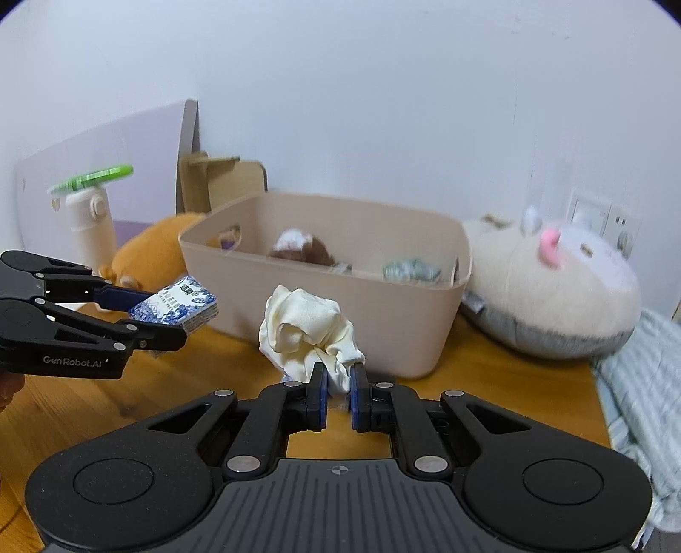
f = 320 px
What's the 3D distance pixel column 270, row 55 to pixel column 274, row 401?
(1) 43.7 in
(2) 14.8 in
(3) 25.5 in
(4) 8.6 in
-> (3)
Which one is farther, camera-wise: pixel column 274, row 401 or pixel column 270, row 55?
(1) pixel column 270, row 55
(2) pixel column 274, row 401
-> (1)
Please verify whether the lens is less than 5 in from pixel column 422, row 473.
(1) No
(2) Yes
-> (2)
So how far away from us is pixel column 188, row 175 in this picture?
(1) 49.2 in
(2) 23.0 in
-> (2)
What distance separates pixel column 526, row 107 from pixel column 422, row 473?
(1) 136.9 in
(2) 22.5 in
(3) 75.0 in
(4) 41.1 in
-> (2)
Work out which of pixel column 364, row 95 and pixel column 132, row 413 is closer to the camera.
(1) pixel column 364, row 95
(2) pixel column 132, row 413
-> (2)
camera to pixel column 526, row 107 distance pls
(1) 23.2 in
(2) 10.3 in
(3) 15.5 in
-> (3)
